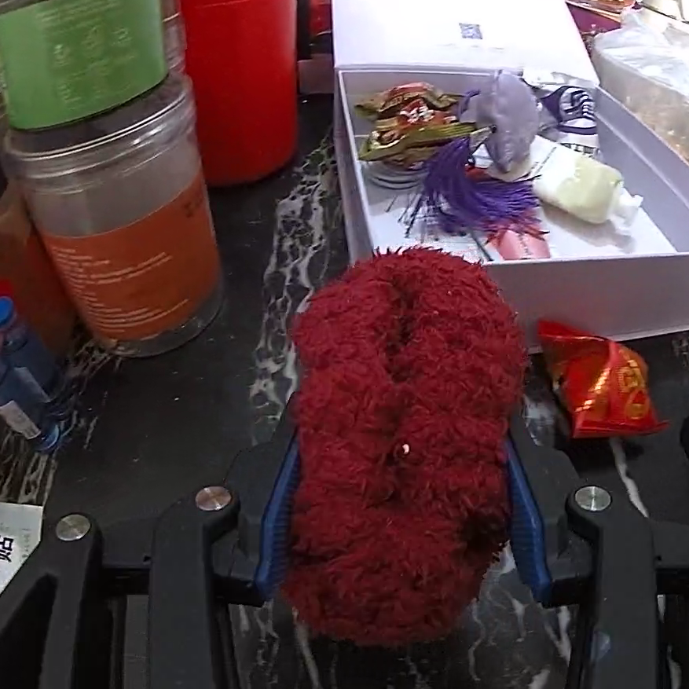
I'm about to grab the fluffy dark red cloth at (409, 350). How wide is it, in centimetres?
4.2
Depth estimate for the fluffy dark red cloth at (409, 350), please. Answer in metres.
0.108
